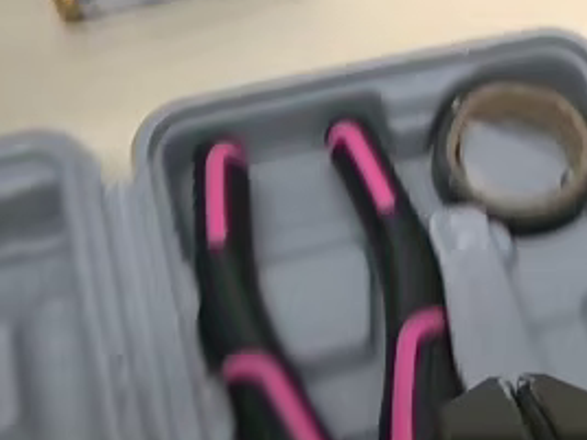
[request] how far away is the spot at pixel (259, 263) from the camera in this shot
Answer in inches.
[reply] The spot at pixel (259, 263) sits about 8.4 in away.
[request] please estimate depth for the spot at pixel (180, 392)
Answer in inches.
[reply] Approximately 7.1 in.
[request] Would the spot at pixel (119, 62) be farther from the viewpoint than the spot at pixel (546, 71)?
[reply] yes
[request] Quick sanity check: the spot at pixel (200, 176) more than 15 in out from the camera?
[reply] no
